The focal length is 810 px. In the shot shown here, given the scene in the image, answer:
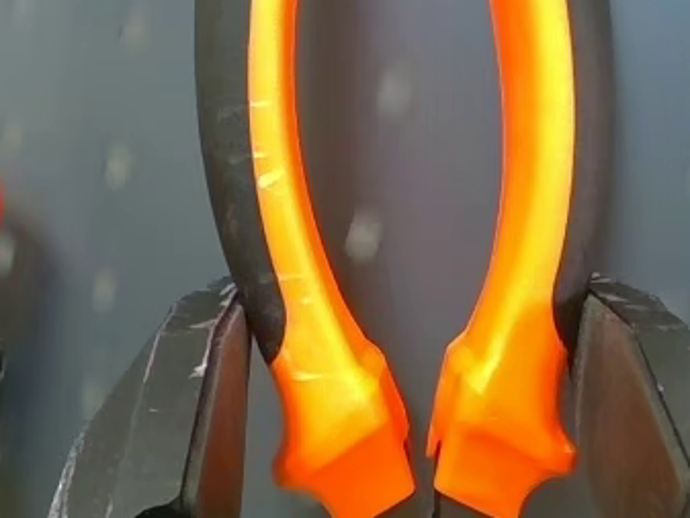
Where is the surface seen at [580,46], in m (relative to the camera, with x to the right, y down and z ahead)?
(0.034, -0.031, 0.117)

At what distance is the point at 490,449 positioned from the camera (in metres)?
0.122

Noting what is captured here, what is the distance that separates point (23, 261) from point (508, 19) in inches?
4.23

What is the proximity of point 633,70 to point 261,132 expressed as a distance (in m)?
0.055

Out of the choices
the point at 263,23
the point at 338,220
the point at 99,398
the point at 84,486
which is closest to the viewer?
the point at 84,486

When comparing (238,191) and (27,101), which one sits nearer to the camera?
(238,191)

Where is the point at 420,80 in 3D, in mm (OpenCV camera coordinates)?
(12, -29, 130)

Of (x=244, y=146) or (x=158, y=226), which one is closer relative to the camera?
(x=244, y=146)

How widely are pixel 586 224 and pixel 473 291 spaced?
0.023m

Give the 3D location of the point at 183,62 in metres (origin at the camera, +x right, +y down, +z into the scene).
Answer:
(-0.029, -0.035, 0.144)

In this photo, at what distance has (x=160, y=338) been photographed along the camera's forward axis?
0.375 ft

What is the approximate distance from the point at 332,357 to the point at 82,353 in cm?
6.9

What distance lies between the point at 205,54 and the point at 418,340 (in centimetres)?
5.9

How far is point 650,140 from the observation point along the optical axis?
12.0 cm

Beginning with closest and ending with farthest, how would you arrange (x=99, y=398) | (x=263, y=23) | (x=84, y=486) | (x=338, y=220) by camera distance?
(x=84, y=486) < (x=263, y=23) < (x=338, y=220) < (x=99, y=398)

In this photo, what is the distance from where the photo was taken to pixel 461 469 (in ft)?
0.407

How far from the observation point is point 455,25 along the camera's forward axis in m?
0.126

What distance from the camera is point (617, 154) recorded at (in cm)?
12.2

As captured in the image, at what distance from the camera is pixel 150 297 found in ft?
0.513

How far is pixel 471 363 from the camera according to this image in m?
0.121

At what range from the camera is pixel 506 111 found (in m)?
0.123

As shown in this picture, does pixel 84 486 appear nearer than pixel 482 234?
Yes
